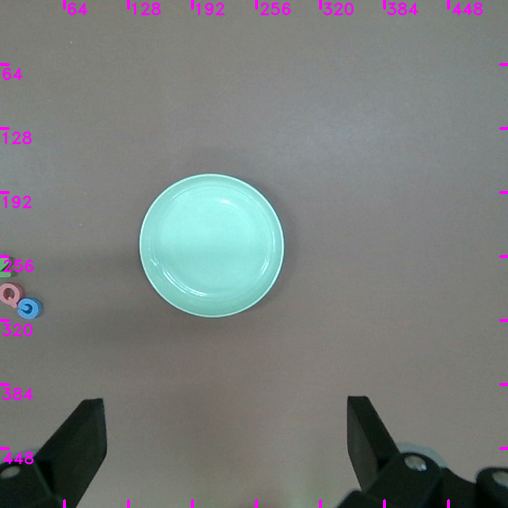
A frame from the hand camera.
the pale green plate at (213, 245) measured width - 0.199 m
